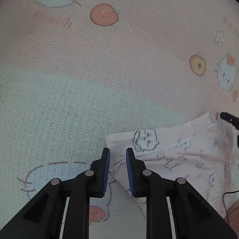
Operator: what depth is the spot at (34, 71) at
Round it.
Robot: 13 cm.
Operator: what depth is the spot at (136, 191) at
Round it.
Robot: 6 cm.
Operator: what depth is the spot at (79, 64) at
Round it.
Robot: 15 cm.
Operator: what depth is the spot at (102, 55) at
Round it.
Robot: 15 cm.
Operator: what depth is the spot at (67, 96) at
Round it.
Robot: 14 cm.
Operator: what depth is the spot at (43, 142) at
Round it.
Robot: 12 cm.
